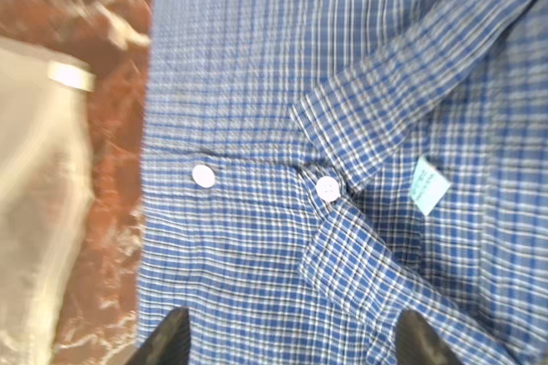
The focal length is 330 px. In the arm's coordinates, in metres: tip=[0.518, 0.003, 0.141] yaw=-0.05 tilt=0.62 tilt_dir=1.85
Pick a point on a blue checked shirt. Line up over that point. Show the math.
Blue checked shirt: at (355, 37)
Going straight down, the gripper lands at: (330, 256)
Offset right in the image ≈ 0.016 m
Offset up in the image ≈ 0.109 m
Image right, in the arm's axes = (cos(yaw), sin(yaw)) = (cos(-0.05), sin(-0.05)) = (0.999, -0.050)
Image up, in the arm's axes = (-sin(yaw), cos(yaw)) = (0.050, 0.999)
Move = offset right × image right + offset up × image up = 0.016 × (0.999, -0.050) + 0.109 × (0.050, 0.999) = (0.021, 0.108) m
Goal = tip + move = (0.518, 0.003) + (0.021, 0.108) = (0.539, 0.111) m
Length of the move = √(0.021² + 0.108²) = 0.110 m
Lined up before the move (within 0.02 m)? 0.110 ≥ 0.02, so no
